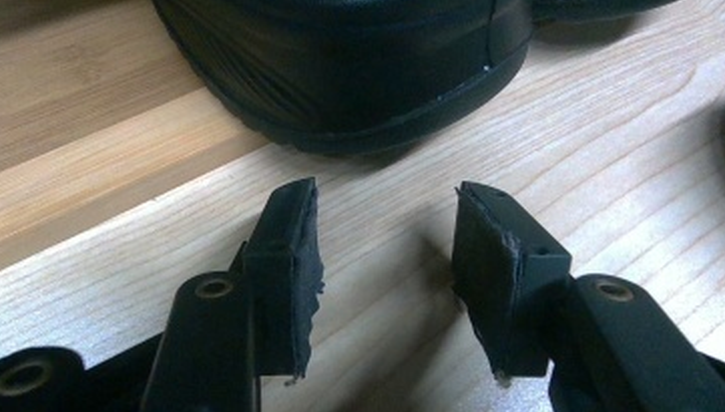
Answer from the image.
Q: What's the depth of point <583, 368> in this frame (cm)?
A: About 6.4 centimeters
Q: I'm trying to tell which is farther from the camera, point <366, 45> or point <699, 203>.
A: Point <699, 203>
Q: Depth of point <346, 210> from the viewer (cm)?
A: About 11.7 centimeters
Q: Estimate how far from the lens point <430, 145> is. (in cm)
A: About 12.9 centimeters
